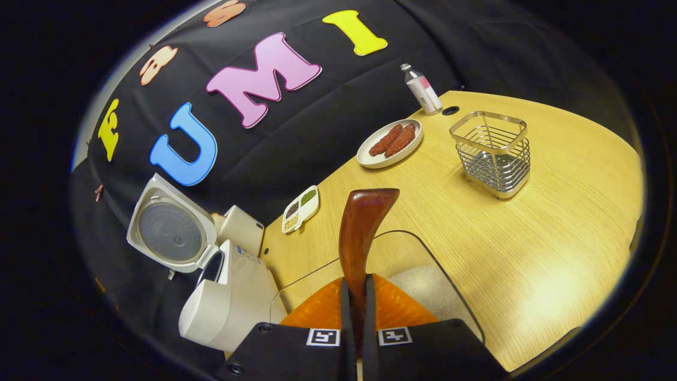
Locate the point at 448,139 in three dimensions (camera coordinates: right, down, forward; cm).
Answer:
(24.7, -13.4, 37.0)

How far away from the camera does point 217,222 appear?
540 millimetres

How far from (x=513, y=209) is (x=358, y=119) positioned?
62.1 cm

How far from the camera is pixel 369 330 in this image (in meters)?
0.065

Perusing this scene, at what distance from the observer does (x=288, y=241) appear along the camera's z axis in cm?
52.2

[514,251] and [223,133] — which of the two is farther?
[223,133]

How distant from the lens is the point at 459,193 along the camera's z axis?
260 millimetres

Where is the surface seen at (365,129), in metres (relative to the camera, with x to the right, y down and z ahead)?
(0.099, -0.264, 0.696)

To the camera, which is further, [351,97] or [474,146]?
[351,97]

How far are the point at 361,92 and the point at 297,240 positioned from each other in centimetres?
60.8

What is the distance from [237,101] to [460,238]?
0.780 m

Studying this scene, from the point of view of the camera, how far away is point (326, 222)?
46.3cm

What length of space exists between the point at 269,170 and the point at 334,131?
0.299 meters

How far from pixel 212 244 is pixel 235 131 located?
456 millimetres

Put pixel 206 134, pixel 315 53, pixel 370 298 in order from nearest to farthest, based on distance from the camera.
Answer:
1. pixel 370 298
2. pixel 315 53
3. pixel 206 134

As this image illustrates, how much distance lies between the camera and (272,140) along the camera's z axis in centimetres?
66.4

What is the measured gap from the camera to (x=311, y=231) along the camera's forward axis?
19.01 inches

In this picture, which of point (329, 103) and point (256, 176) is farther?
point (256, 176)

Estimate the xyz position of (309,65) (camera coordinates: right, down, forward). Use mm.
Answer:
(-115, -507, 547)

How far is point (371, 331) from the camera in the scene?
0.209 ft

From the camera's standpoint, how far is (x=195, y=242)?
15.27 inches

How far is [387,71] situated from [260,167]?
65.1 cm

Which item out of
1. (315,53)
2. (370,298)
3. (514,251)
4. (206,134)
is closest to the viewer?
(370,298)
